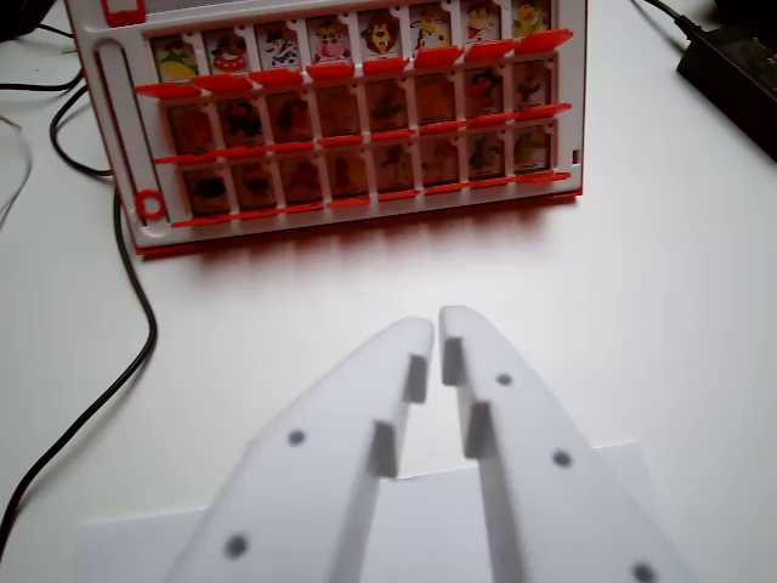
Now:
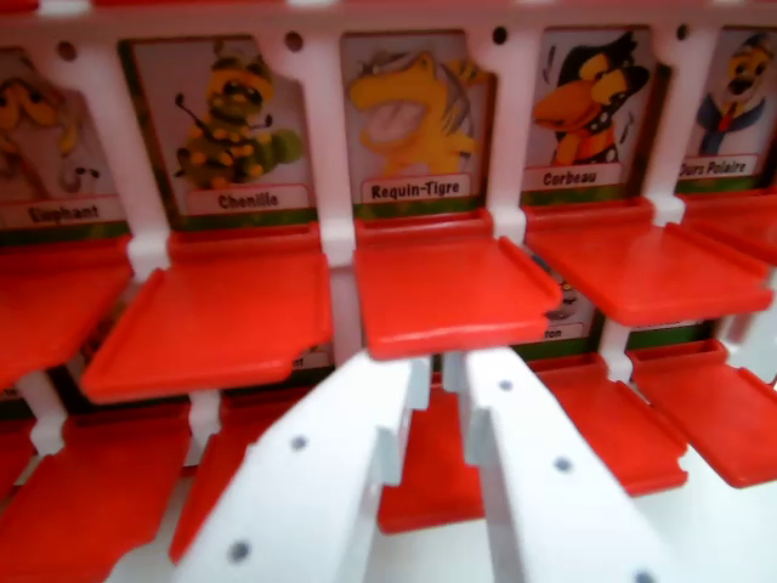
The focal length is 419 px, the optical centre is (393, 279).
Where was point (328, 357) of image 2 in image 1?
[409, 181]
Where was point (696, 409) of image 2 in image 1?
[531, 180]
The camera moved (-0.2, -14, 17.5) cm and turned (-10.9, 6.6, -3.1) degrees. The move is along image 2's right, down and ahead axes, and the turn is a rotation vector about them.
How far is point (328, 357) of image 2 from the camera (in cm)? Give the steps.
Match in image 1: (409, 181)
Lens distortion: small
Without the rotation = (409, 181) rotated by (10.9, -6.6, 3.1) degrees = (368, 91)
Parallax in y = 91 − 357 = -266 px
Pixels from centre = 91 − 279 = -188 px
Depth = (focal length × move down − pixels from centre × move ahead) ÷ parallax = (419 × (-14) − (-188) × 17.5) ÷ (-266) = (-5866 − (-3290)) ÷ (-266) = -2576 ÷ (-266) = 9.7 cm
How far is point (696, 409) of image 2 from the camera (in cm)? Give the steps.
Match in image 1: (531, 180)
Lens distortion: small
Without the rotation = (531, 180) rotated by (10.9, -6.6, 3.1) degrees = (494, 102)
Parallax in y = 102 − 409 = -307 px
Pixels from centre = 102 − 279 = -177 px
Depth = (focal length × move down − pixels from centre × move ahead) ÷ parallax = (419 × (-14) − (-177) × 17.5) ÷ (-307) = (-5866 − (-3097.5)) ÷ (-307) = -2768.5 ÷ (-307) = 9.0 cm
